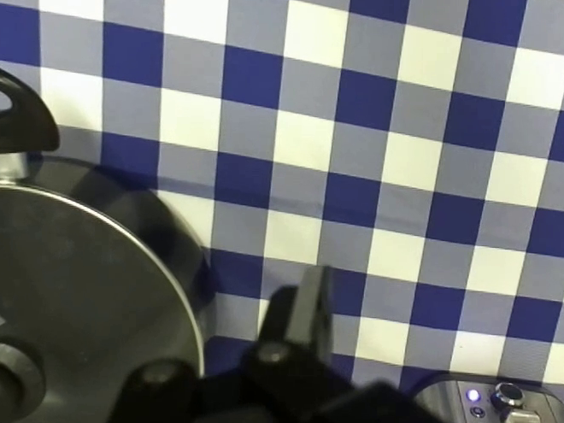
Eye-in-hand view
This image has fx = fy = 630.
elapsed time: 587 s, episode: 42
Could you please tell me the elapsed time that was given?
The elapsed time given is 587 s.
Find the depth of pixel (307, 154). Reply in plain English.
The camera is 499 mm from pixel (307, 154).
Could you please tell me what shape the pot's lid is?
It is round.
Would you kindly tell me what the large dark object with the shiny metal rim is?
It is a cooking pot with a lid.
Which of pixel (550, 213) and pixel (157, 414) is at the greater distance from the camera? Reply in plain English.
It would be pixel (550, 213).
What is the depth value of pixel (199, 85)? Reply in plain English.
About 492 mm from the camera.
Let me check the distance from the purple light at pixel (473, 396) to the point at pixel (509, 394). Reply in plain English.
I get 30 mm.
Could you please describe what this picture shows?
A blue and white checkered cloth is seen from above, with a dark lidded pot on the left, a blurry dark gripper at the bottom, and part of a silver device with a small glowing light in the lower right corner.
